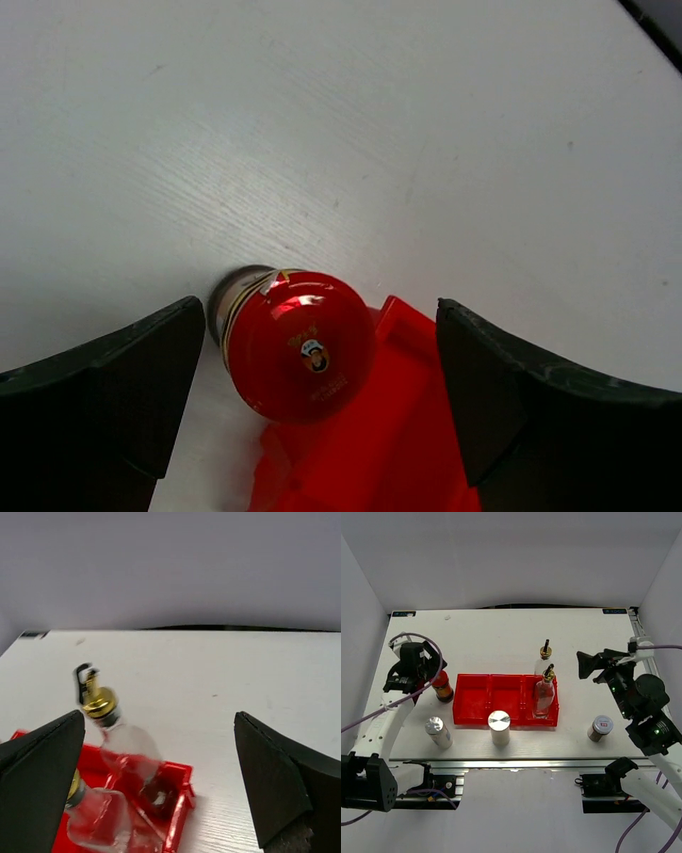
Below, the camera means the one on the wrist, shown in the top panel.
Prompt: Could you tell me how far to the left or right the red-lidded dark jar at pixel [299, 347] is from the fingers? Answer in a sentence.
Response: To line the gripper up with the red-lidded dark jar at pixel [299, 347], it needs to move 8 millimeters left.

